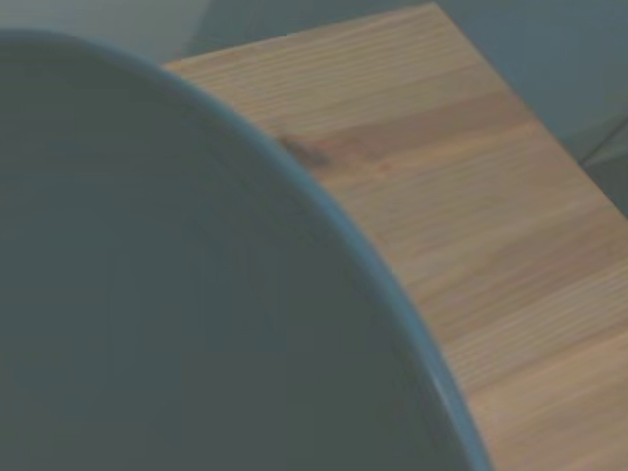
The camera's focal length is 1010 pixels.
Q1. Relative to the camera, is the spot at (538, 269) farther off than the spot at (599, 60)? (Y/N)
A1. N.

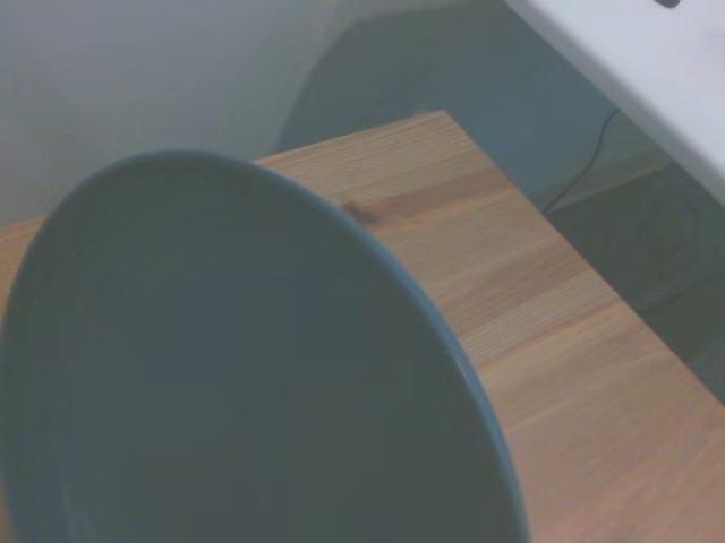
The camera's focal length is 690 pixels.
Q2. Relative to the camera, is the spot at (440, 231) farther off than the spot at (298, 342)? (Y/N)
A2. Y.

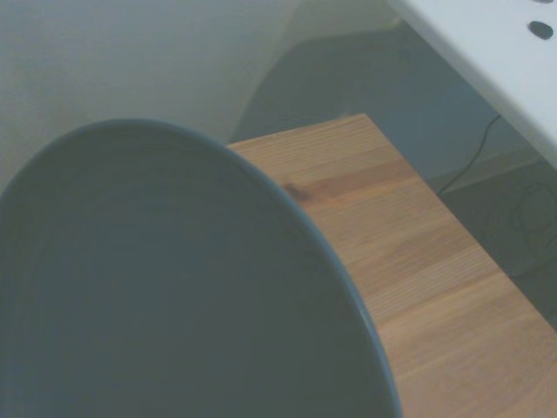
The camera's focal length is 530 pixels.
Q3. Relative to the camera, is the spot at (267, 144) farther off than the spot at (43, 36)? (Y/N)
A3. N.

